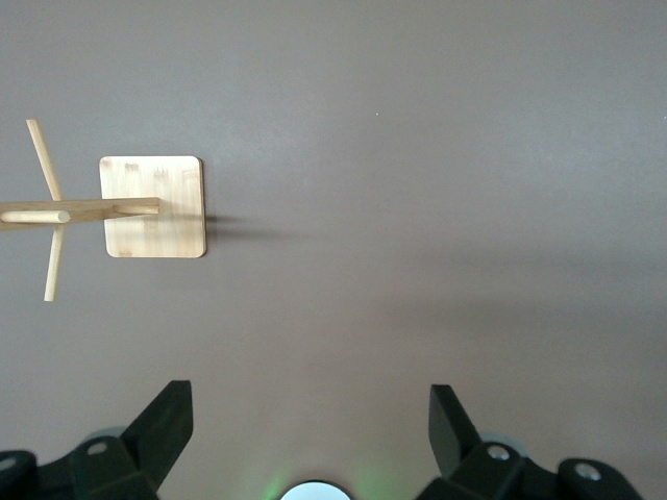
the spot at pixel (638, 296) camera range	64.8 centimetres
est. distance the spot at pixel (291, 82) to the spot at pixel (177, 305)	40.2 centimetres
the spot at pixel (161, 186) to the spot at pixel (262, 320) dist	26.6 centimetres
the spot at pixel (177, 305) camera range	67.0 centimetres
